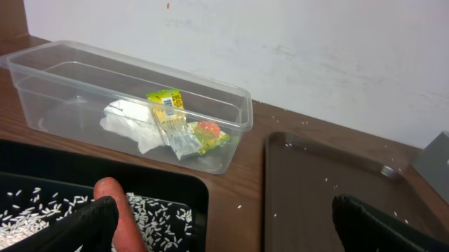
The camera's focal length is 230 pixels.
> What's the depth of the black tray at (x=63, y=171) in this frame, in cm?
Along the camera's viewing axis, the black tray at (x=63, y=171) is 25.7 cm out.
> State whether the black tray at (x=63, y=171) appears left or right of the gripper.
To bring the tool in line with the black tray at (x=63, y=171), nudge it left.
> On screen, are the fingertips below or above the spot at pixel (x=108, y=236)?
In the frame, the fingertips are above the spot at pixel (x=108, y=236).
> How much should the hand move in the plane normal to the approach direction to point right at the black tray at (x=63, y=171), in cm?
The in-plane displacement from the gripper axis to the black tray at (x=63, y=171) amounts to 18.4 cm left and 8.7 cm down.
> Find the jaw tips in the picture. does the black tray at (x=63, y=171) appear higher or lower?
The black tray at (x=63, y=171) is higher in the picture.
